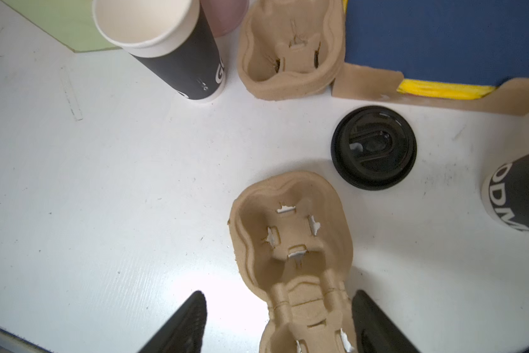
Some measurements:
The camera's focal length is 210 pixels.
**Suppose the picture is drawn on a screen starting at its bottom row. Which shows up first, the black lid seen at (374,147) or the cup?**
the black lid

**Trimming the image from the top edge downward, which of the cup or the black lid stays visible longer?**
the black lid

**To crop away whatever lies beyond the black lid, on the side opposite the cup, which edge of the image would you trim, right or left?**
right

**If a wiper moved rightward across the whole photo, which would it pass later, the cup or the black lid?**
the black lid

